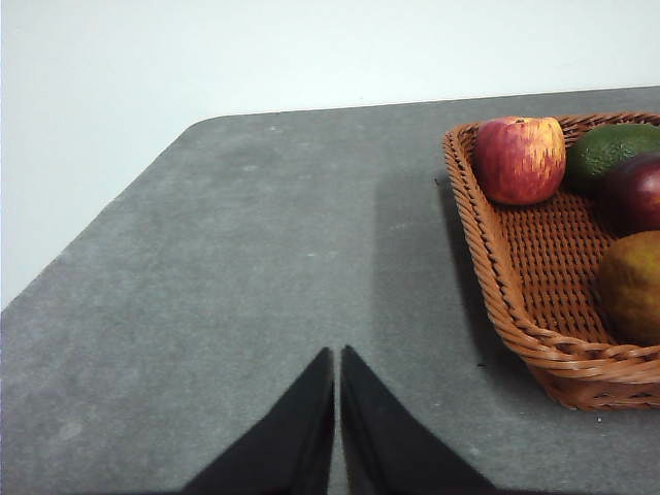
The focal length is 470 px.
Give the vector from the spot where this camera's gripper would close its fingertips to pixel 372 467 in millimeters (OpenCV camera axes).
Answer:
(5, 6, -48)

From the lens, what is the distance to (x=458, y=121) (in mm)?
622

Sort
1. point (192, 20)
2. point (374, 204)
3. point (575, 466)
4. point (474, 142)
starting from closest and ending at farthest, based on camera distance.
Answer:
point (575, 466) < point (474, 142) < point (374, 204) < point (192, 20)

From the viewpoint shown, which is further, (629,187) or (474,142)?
(474,142)

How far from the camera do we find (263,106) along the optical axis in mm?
711

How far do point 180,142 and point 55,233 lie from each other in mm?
353

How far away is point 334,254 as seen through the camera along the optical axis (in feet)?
1.25

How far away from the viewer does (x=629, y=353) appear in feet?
0.62

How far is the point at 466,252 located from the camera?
1.193ft

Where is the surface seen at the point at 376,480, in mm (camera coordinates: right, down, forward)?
(6, 36, 73)

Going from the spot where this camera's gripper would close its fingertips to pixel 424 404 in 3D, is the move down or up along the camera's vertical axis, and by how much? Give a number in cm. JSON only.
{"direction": "down", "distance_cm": 5.4}

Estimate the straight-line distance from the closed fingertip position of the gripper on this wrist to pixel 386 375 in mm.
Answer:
154

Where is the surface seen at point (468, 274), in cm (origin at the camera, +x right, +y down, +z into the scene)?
(9.5, 1.9, 33.9)

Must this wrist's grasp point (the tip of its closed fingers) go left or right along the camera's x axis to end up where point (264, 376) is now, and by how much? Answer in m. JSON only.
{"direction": "left", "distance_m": 0.044}

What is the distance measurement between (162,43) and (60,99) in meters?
0.19

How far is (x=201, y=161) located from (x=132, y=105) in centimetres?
22.4

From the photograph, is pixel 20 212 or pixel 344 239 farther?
pixel 20 212

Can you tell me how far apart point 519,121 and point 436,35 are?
1.113 ft

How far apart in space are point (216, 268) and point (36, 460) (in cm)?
17.3

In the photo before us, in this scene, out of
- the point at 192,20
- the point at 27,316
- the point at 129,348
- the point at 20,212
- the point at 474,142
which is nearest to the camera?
the point at 129,348

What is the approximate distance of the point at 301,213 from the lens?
441 mm

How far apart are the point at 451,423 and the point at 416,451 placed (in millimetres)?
179

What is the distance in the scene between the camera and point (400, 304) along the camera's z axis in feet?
1.05

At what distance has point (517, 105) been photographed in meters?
0.65

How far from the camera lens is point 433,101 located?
69.7 cm

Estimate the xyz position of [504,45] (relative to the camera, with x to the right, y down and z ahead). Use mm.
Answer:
(231, -280, 652)

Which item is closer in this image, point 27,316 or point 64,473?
point 64,473
